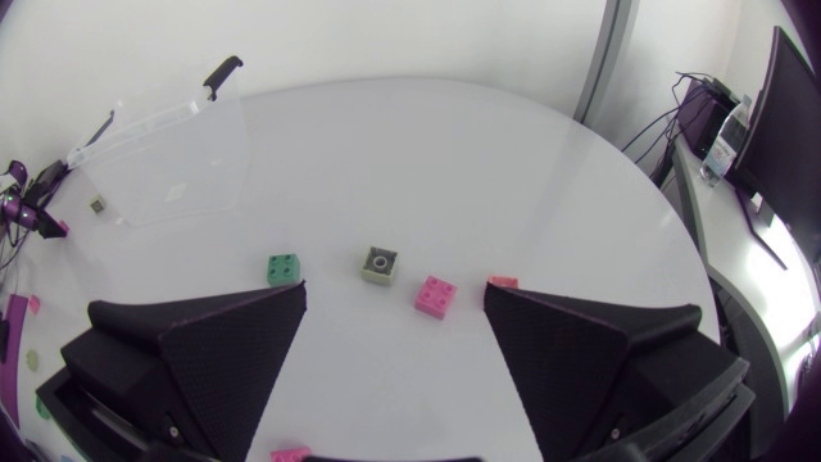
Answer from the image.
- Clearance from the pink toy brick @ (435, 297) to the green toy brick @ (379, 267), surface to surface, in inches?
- 1.2 inches.
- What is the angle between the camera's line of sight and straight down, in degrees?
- 38°.
